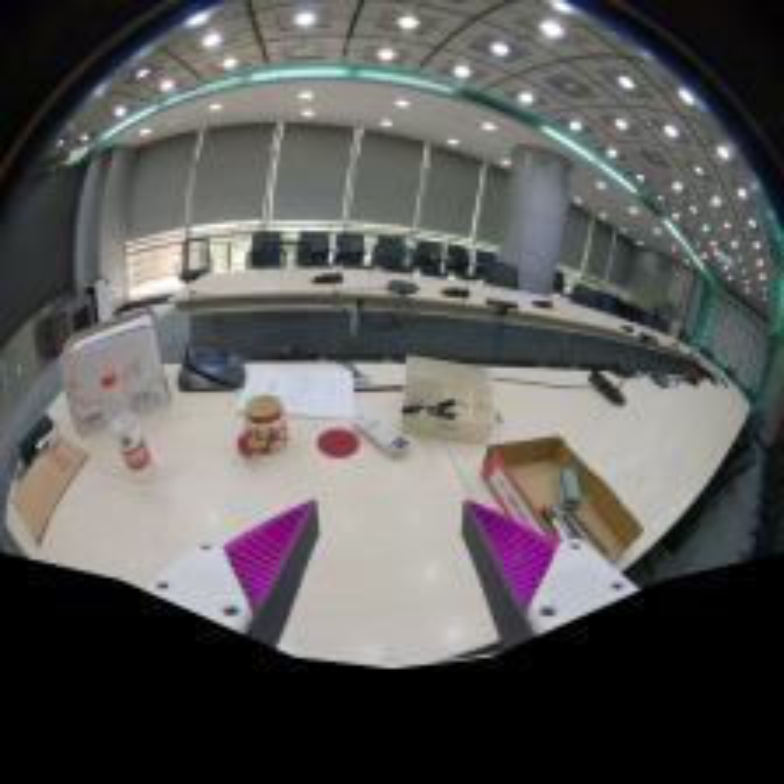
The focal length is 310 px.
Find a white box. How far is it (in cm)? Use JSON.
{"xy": [449, 390], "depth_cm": 74.0}
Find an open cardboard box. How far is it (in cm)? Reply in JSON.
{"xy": [561, 498], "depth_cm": 54.4}
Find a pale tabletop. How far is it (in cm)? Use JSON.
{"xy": [386, 526], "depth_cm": 47.7}
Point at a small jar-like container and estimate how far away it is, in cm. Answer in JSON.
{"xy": [264, 425], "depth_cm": 53.9}
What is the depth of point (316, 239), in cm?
442.8
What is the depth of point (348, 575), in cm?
38.6
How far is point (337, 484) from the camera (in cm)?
54.3
